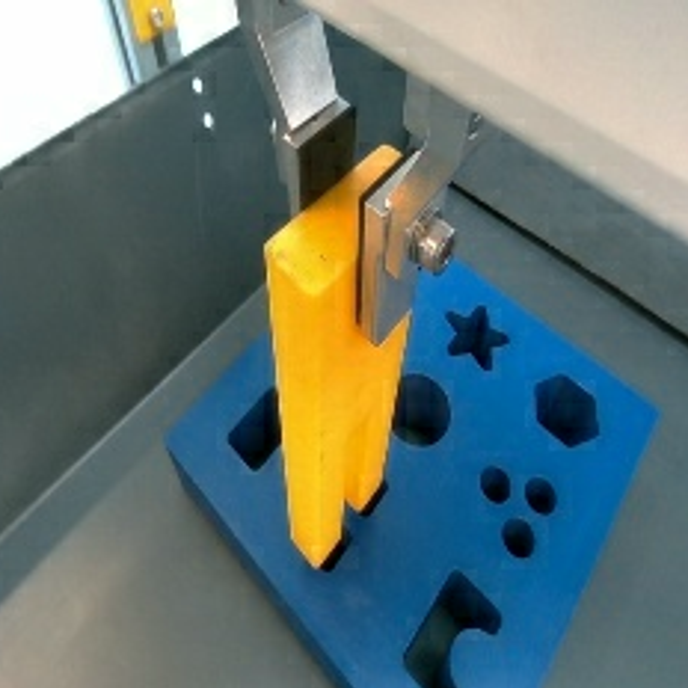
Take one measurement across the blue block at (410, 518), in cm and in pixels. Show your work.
Physical size ≈ 23.5 cm
Opposite edges: (298, 631), (579, 350)
Size in pixels = sqrt((579 - 298)^2 + (631 - 350)^2) = 397 px
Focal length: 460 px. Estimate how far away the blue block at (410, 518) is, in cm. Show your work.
Distance from the camera = focal length * physical size / size in pixels = 460 * 23.5 / 397 = 27.2 cm
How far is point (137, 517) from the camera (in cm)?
32.0
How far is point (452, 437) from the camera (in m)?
0.290
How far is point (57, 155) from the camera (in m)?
0.277
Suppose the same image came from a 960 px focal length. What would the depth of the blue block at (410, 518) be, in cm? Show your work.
Distance from the camera = focal length * physical size / size in pixels = 960 * 23.5 / 397 = 56.8 cm
